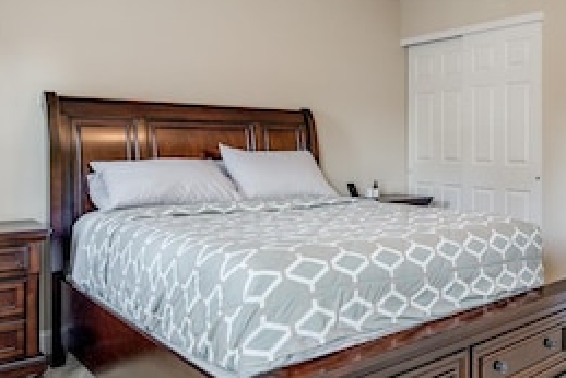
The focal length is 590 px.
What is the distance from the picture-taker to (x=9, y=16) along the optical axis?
3624 mm

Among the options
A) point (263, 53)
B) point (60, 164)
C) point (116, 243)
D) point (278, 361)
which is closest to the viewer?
point (278, 361)

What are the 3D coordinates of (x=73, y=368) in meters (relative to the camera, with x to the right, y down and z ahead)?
(-1.02, 0.92, 3.57)

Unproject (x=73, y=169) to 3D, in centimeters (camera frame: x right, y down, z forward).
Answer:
(-109, -13, 366)

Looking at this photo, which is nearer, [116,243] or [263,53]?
[116,243]

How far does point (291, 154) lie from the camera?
160 inches

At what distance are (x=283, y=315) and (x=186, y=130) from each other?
230 cm

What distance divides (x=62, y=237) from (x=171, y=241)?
1357 millimetres

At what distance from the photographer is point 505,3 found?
4.02 m

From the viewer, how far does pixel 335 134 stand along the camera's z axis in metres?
4.76

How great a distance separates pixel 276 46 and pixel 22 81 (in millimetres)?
1618

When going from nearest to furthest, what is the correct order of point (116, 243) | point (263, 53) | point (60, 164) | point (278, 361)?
point (278, 361) < point (116, 243) < point (60, 164) < point (263, 53)

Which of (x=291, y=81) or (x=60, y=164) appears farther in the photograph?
(x=291, y=81)

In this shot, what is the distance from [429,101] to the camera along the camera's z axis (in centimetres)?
487

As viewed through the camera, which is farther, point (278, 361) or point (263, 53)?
point (263, 53)

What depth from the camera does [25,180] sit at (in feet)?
12.2

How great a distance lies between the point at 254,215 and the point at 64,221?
42.2 inches

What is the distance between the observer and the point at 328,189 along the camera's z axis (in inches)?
157

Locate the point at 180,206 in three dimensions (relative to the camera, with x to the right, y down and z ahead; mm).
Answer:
(-493, 77, 3369)

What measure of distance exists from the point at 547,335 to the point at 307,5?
312 cm

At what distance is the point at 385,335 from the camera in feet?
6.82

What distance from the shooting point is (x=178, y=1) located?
406cm

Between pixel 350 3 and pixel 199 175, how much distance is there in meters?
2.12
